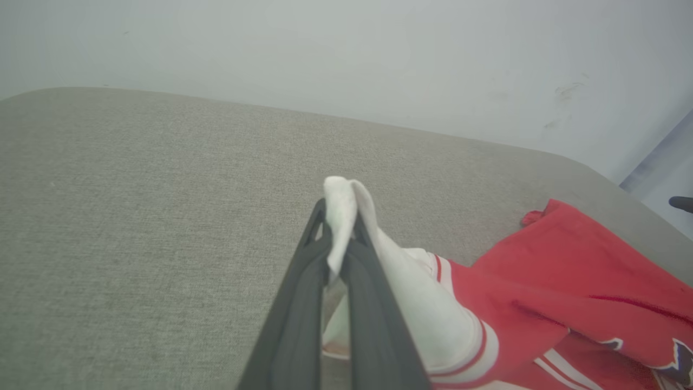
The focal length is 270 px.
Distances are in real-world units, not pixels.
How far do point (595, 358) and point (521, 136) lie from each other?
27.85 inches

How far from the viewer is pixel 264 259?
0.641ft

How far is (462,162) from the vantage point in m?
0.402

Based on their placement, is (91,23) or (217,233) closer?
(217,233)

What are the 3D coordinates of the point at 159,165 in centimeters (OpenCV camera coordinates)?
(-17.6, -2.1, 25.0)

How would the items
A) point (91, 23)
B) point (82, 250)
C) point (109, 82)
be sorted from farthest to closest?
point (109, 82), point (91, 23), point (82, 250)

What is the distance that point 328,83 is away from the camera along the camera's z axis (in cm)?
59.0

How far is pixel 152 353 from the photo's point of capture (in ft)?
0.461

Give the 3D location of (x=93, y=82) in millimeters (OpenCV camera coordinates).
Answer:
(-514, -216, 520)

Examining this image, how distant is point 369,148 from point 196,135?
0.215 metres

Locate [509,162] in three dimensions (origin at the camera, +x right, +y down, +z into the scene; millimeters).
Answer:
(284, -43, 450)

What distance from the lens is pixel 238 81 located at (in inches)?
22.05

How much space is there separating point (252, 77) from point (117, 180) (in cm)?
40.5

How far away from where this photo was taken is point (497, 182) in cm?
36.7

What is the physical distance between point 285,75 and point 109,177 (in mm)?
420

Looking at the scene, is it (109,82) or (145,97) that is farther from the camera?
(109,82)

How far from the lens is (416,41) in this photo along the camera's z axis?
1.850 feet

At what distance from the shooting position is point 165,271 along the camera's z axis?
0.569 feet

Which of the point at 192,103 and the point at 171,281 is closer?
the point at 171,281

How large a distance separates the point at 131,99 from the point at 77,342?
34.2cm

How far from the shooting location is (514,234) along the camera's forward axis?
10.56 inches

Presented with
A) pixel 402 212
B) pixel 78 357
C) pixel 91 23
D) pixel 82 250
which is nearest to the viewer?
pixel 78 357

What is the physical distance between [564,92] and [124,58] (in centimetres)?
104.1
